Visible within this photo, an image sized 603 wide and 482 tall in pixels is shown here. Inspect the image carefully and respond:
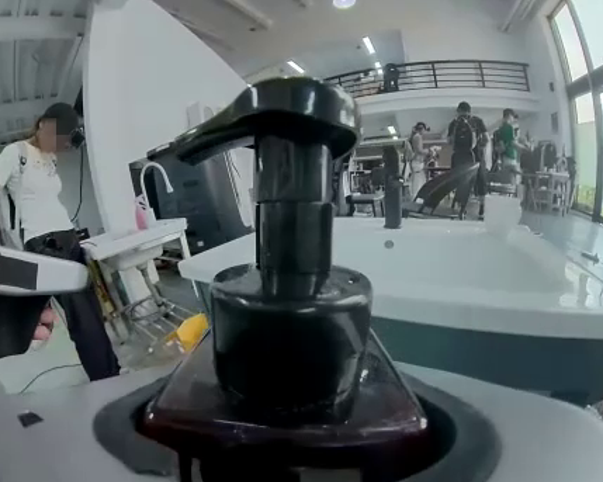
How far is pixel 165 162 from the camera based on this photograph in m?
1.360

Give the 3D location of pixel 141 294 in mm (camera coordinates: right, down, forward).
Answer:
(-1282, 410, 1413)

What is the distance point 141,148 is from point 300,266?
2.672 m

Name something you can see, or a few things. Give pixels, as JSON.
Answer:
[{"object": "bottle", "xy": [284, 309]}, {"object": "sink", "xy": [474, 274]}]

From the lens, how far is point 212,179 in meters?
1.436

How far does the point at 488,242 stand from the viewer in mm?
359

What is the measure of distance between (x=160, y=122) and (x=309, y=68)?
5.571m

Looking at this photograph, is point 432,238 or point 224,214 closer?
point 432,238

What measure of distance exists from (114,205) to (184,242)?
700mm

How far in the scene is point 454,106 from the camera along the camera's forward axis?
3943mm

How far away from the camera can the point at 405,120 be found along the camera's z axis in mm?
4911

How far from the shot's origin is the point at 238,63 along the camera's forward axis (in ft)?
17.856

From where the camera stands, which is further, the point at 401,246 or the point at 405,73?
the point at 405,73

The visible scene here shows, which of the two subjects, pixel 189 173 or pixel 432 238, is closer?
pixel 432 238

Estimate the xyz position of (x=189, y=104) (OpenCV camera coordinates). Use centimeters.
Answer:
(-149.6, -188.1, 243.5)

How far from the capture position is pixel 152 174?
148.7 cm

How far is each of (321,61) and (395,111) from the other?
2.769 metres

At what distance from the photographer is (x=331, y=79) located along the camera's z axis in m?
5.273
